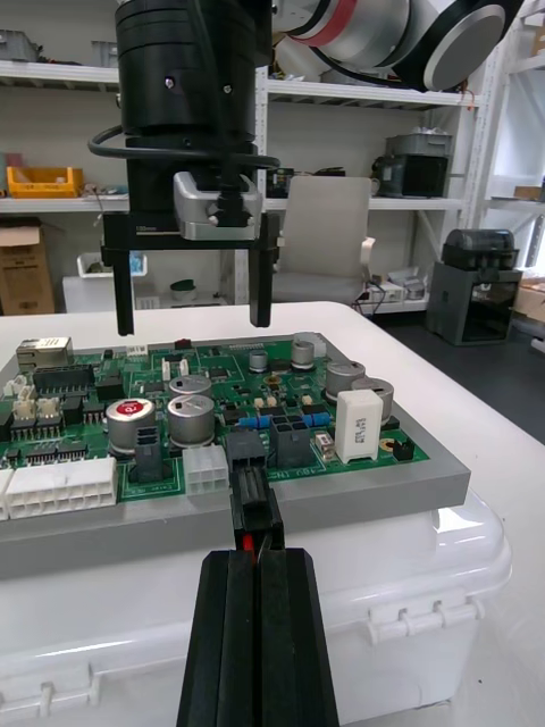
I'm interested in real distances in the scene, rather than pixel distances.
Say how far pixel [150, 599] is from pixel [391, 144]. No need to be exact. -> 329 centimeters or so.
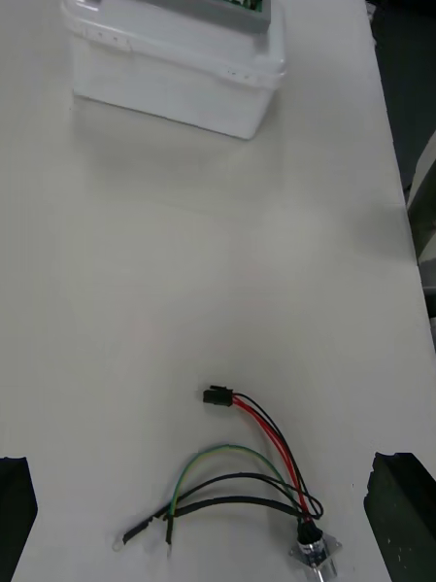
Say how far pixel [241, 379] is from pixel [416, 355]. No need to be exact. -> 21 centimeters or so.
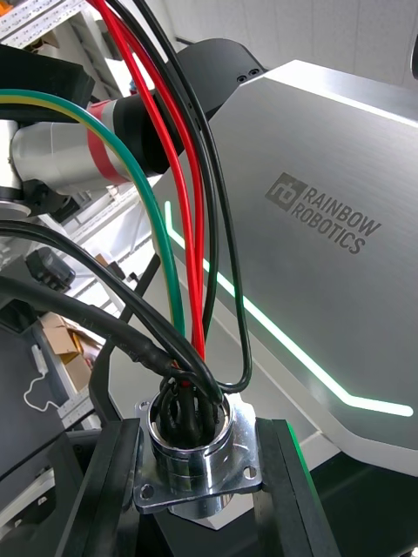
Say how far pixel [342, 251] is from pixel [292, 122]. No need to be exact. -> 9 centimeters or so.
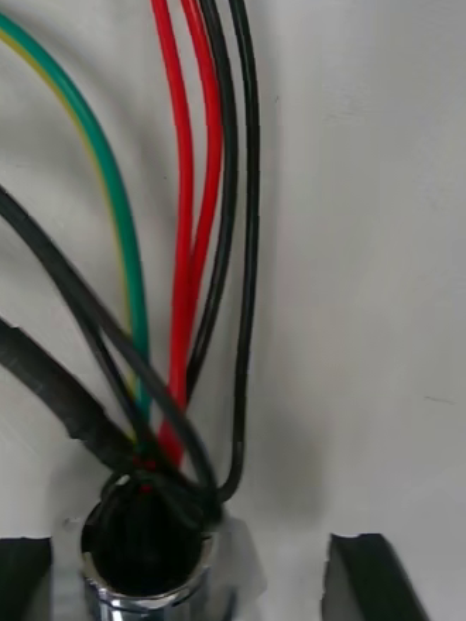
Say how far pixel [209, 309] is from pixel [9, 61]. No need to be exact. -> 5 centimeters or so.
